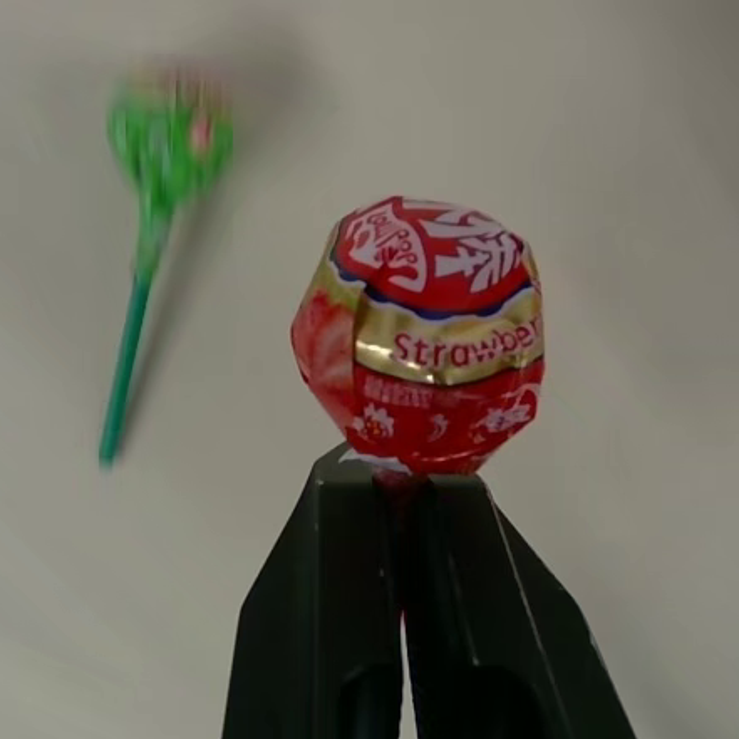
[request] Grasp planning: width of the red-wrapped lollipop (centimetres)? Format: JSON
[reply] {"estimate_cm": 2.9}
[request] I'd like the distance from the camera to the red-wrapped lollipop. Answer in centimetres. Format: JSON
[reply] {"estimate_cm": 7.0}
